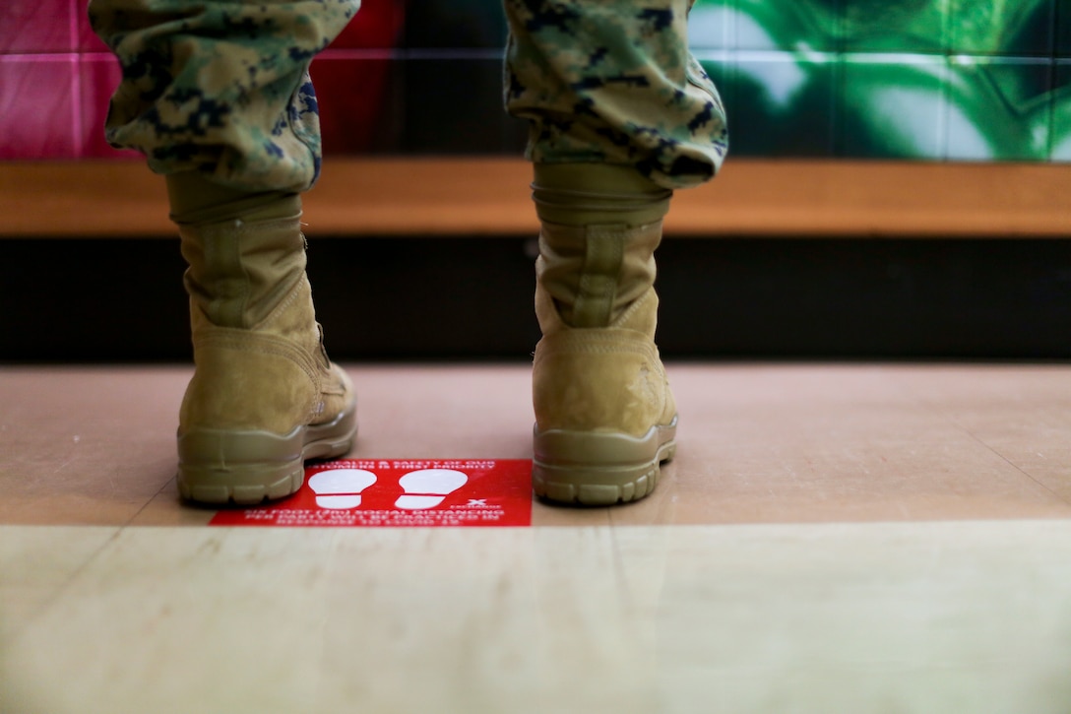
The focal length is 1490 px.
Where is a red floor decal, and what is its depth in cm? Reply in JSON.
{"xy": [402, 494], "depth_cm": 112.1}
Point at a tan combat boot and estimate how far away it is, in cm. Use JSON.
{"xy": [598, 364], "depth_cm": 107.8}
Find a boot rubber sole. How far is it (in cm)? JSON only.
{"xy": [256, 460], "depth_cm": 107.2}
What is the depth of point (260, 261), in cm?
107.7
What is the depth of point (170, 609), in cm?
91.8
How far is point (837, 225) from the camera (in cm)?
159.5
